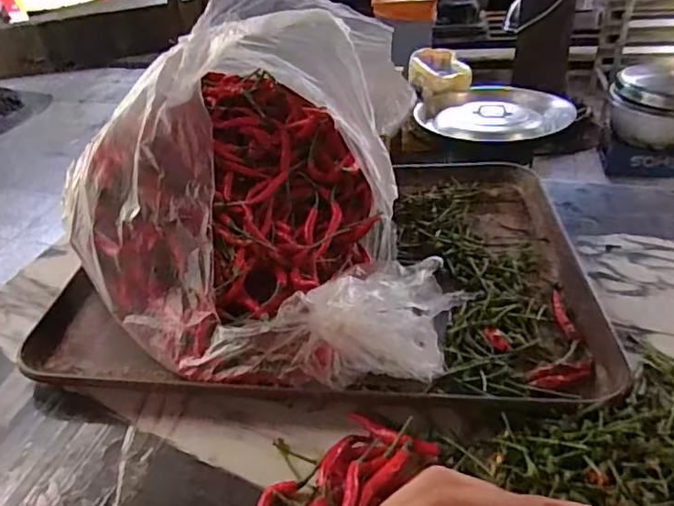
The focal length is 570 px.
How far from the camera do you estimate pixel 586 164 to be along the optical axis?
7.535 feet

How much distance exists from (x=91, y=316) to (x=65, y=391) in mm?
86

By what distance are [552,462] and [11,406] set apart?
1.231 ft

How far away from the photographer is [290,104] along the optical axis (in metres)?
0.552

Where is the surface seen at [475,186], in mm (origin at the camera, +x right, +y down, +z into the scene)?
(148, -72, 644)

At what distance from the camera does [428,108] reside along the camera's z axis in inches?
86.29

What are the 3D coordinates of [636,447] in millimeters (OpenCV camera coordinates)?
(170, 112, 353)

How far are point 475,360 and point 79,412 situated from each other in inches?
11.60

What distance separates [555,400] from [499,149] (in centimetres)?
182.7

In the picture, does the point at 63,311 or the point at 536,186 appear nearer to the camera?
the point at 63,311

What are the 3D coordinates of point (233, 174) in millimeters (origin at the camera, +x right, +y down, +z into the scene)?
(-98, -73, 528)

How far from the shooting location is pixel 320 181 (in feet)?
1.770

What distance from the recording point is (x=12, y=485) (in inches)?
13.98

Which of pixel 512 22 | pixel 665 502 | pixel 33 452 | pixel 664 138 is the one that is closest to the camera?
pixel 665 502

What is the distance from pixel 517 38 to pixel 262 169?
210.0 cm

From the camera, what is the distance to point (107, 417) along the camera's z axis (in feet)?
1.318

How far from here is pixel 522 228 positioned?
1.912 feet

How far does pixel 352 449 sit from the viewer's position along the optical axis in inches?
14.56

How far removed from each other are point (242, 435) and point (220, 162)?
0.840 ft

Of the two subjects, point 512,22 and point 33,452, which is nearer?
point 33,452

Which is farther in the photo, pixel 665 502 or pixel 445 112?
pixel 445 112

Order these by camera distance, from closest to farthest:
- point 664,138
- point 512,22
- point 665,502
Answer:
point 665,502 < point 664,138 < point 512,22

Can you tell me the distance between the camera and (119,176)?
1.447 ft
